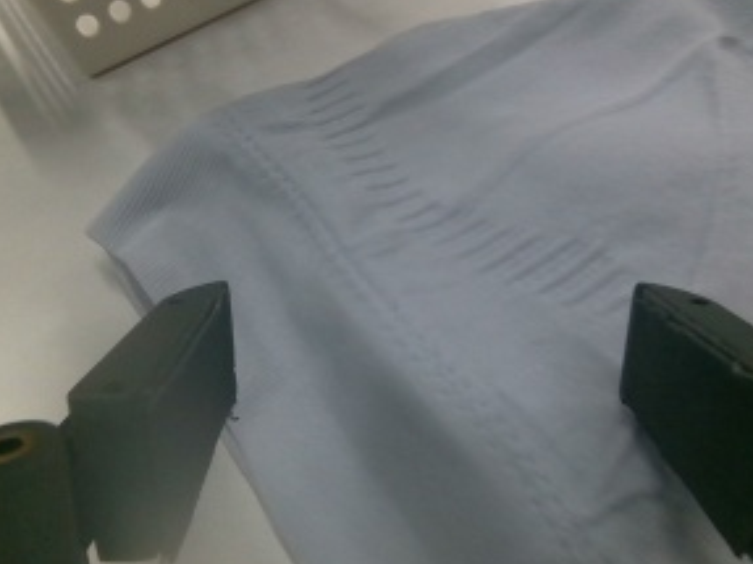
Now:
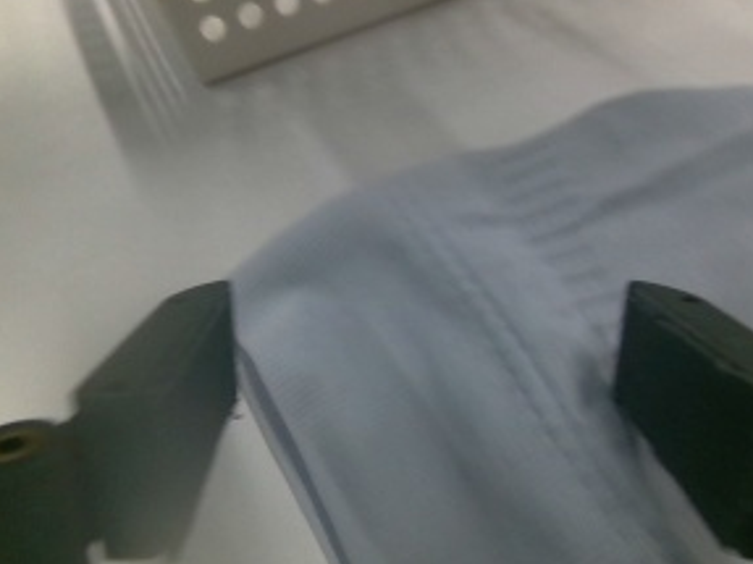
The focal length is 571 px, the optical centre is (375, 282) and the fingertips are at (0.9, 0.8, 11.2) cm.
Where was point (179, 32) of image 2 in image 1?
[58, 31]
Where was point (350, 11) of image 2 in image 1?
out of view
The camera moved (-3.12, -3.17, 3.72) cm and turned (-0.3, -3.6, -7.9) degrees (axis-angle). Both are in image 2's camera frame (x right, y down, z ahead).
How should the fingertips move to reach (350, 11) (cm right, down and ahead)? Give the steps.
In image 1: out of view, so can't triangulate
Depth by eye: about 23.1 cm
Right of the camera = (x - centre x) * depth / focal length = (350 - 375) * 23.1 / 571 = -1.0 cm
Down from the camera = (y - centre y) * depth / focal length = (11 - 282) * 23.1 / 571 = -11.0 cm
Offset = (right, down, depth) - fingertips = (-1.0, -11.0, 23.1) - (0.9, 0.8, 11.2) = (-1.9, -11.8, 11.9) cm
Between the fingers? no
